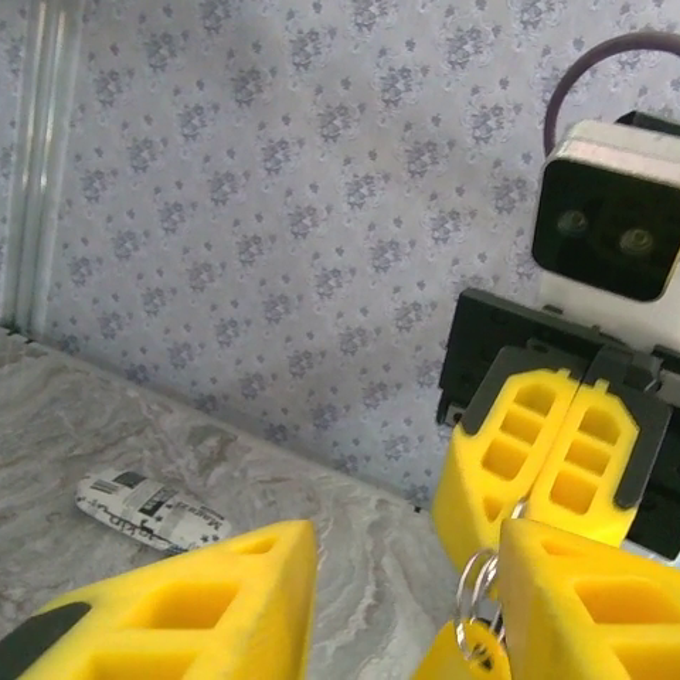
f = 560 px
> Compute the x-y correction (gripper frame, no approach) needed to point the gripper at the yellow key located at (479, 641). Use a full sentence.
The gripper should go 0.6 inches to the right and 1.6 inches down.
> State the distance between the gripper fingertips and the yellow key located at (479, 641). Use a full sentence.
The gap between the jaw tips and the yellow key located at (479, 641) is about 1.8 inches.
